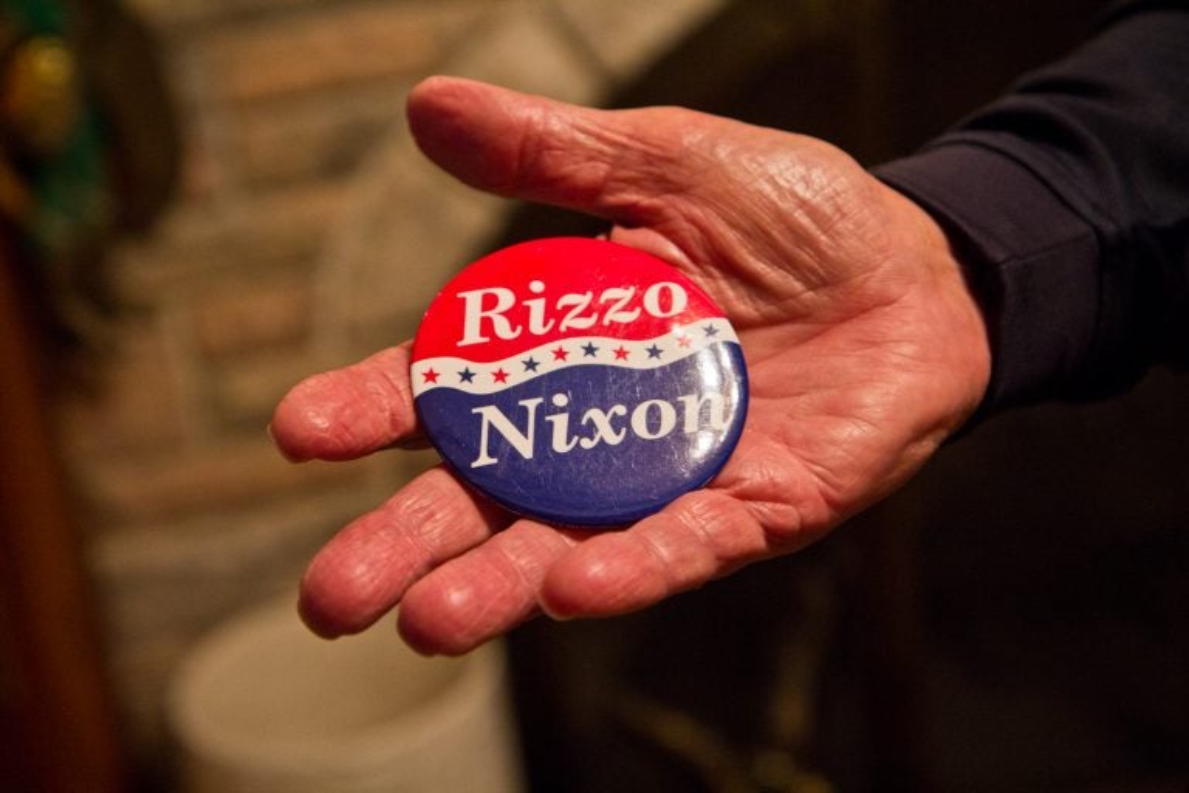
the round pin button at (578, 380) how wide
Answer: Roughly 7.1cm
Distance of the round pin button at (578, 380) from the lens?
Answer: Roughly 43.8cm
